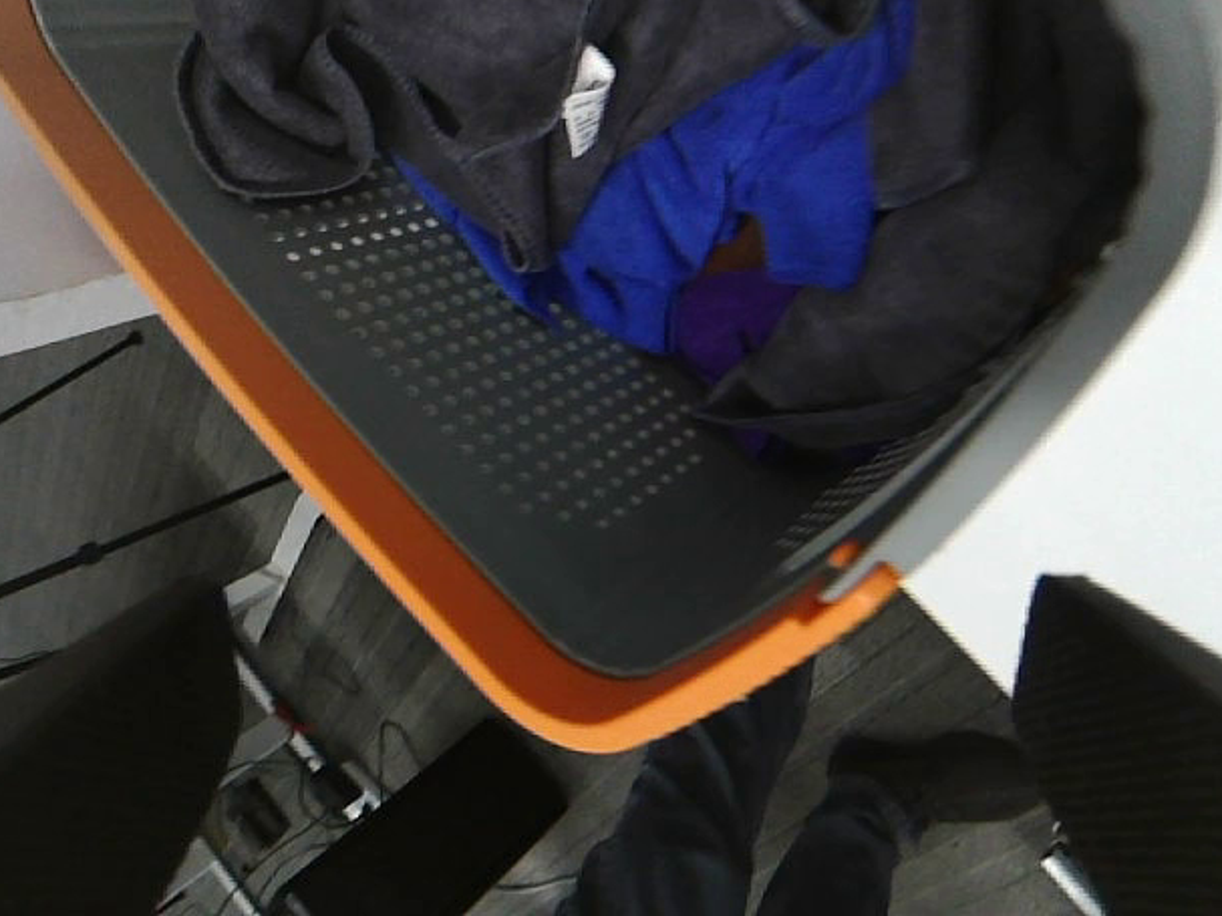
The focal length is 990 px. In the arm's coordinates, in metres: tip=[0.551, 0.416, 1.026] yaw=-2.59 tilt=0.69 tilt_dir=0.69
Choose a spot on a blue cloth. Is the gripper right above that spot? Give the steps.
Blue cloth: pixel (792, 154)
Going straight down, the gripper lands at: (1122, 242)
Error right in the picture ≈ -0.107 m
Error up in the picture ≈ 0.007 m
Picture right, in the arm's axes = (cos(yaw), sin(yaw)) = (cos(-2.59), sin(-2.59)) = (-0.852, -0.524)
Picture up, in the arm's axes = (-sin(yaw), cos(yaw)) = (0.524, -0.852)
Move = error right * picture right + error up * picture up = -0.107 * (-0.852, -0.524) + 0.007 * (0.524, -0.852) = (0.095, 0.050) m
Target = tip + move = (0.551, 0.416) + (0.095, 0.050) = (0.646, 0.466) m
Length of the move = sqrt(0.095^2 + 0.050^2) = 0.107 m
Lined up (within 0.02 m)? 0.107 >= 0.02, so no
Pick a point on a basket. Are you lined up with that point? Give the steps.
Basket: pixel (492, 391)
Going straight down, the gripper lands at: (1122, 242)
Error right in the picture ≈ -0.194 m
Error up in the picture ≈ -0.088 m
Picture right, in the arm's axes = (cos(yaw), sin(yaw)) = (cos(-2.59), sin(-2.59)) = (-0.852, -0.524)
Picture up, in the arm's axes = (-sin(yaw), cos(yaw)) = (0.524, -0.852)
Move = error right * picture right + error up * picture up = -0.194 * (-0.852, -0.524) + (-0.088) * (0.524, -0.852) = (0.119, 0.177) m
Target = tip + move = (0.551, 0.416) + (0.119, 0.177) = (0.670, 0.593) m
Length of the move = sqrt(0.119^2 + 0.177^2) = 0.213 m
Lined up (within 0.02 m)? 0.213 >= 0.02, so no
